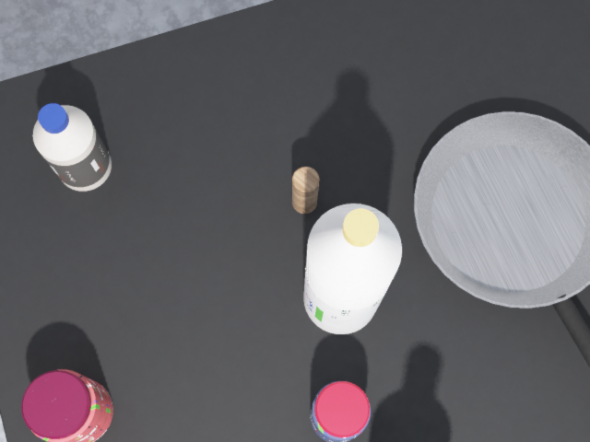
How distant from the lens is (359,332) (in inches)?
40.60

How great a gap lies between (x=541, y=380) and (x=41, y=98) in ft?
2.294

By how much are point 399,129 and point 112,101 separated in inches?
14.31

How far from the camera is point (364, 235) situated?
29.21 inches

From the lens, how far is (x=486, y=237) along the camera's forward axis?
41.75 inches

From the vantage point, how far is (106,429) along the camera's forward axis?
991 millimetres

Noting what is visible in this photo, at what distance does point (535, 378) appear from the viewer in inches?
40.06

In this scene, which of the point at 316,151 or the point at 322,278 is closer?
the point at 322,278

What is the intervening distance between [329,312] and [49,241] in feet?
1.206

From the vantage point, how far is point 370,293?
0.811 meters

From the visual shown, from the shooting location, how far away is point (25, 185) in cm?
108.0

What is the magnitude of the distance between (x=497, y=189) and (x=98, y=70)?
523mm

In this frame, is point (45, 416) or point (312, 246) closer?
point (312, 246)

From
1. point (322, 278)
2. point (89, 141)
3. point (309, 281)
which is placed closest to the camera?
point (322, 278)

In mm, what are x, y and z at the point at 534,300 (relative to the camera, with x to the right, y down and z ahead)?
(274, 91, 1009)

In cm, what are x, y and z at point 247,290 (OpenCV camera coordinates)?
(-5.6, 8.2, 104.5)

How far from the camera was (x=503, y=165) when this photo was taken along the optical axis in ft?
3.563

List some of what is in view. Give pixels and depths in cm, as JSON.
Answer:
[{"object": "bottle", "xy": [349, 266], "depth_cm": 78.0}]
